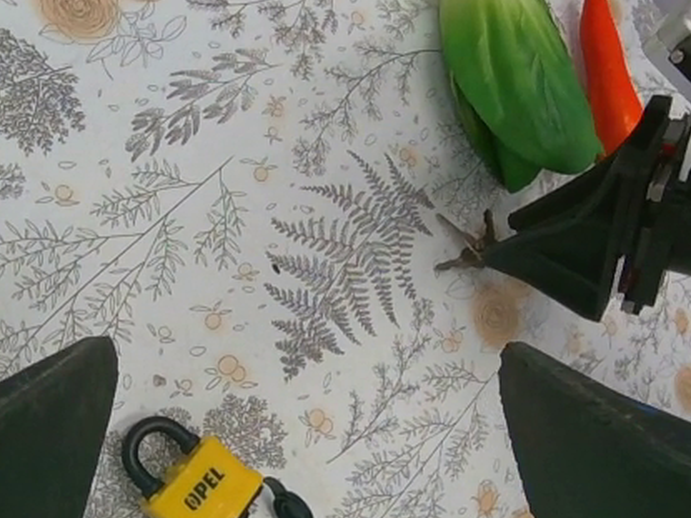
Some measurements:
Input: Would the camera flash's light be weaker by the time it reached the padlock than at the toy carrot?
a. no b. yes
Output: a. no
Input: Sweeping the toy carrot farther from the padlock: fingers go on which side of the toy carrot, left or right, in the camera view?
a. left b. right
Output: a. left
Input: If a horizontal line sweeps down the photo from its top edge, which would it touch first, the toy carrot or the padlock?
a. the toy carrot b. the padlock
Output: a. the toy carrot
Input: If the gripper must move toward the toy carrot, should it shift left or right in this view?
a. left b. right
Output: b. right
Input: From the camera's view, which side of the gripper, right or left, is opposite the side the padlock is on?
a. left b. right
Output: b. right
